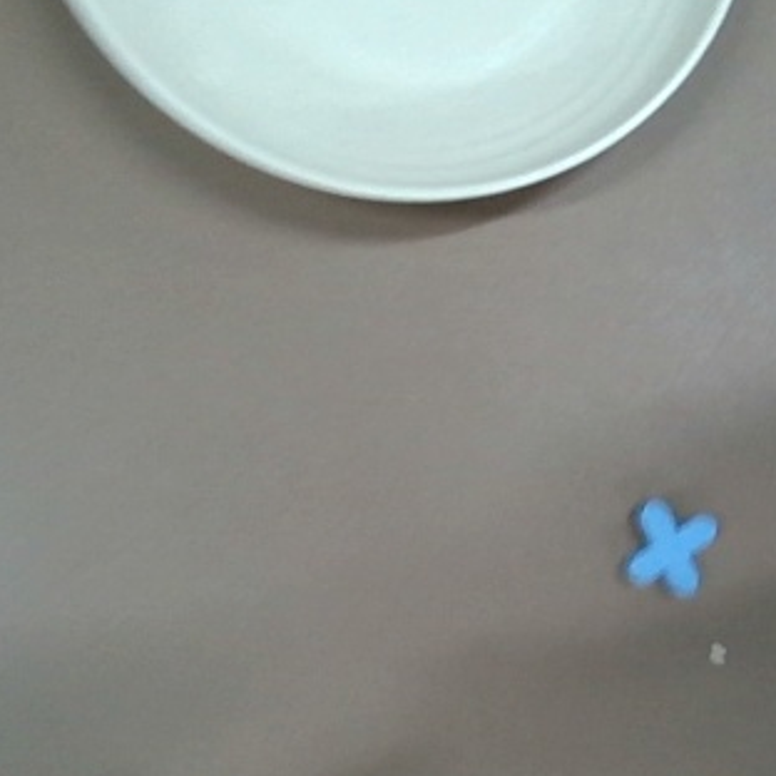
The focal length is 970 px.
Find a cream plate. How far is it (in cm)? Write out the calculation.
Location: (371, 43)
Endpoints: (98, 44), (707, 44)
Span in the image = 707 − 98 = 609 px
True span ≈ 16.1 cm
Distance from the camera = focal length × true span / span in the image = 970 × 16.1 / 609 = 25.6 cm
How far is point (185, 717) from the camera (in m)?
0.275
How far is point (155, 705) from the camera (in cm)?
27.3
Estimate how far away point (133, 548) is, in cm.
27.2
